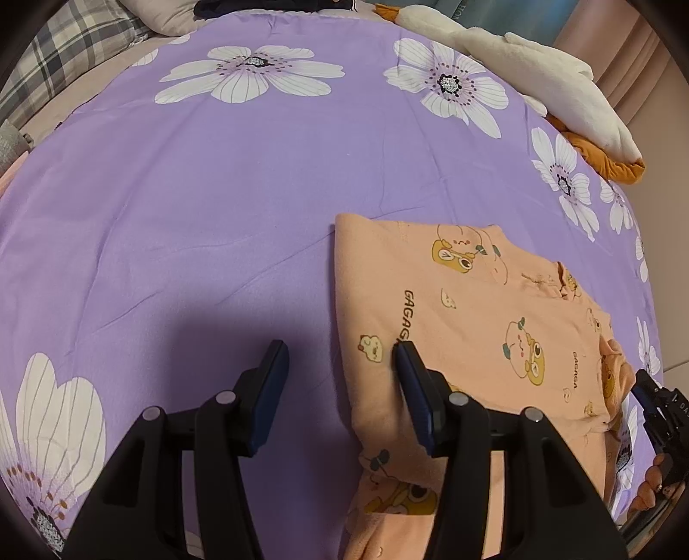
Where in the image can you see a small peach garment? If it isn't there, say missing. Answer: (483, 326)
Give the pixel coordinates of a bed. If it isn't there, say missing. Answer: (242, 180)
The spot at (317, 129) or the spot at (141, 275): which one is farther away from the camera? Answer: The spot at (317, 129).
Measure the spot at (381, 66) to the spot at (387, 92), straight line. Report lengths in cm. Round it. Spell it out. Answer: Eleven centimetres.
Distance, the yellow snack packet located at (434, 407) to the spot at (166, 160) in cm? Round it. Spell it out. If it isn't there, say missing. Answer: missing
